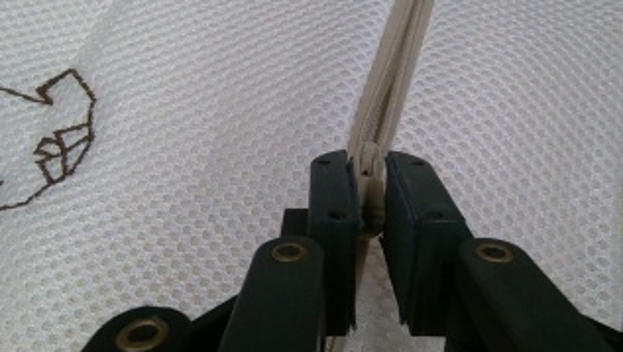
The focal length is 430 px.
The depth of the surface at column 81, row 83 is 15.8 cm.
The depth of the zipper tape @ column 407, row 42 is 15.4 cm.
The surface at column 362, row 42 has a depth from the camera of 15.7 cm.
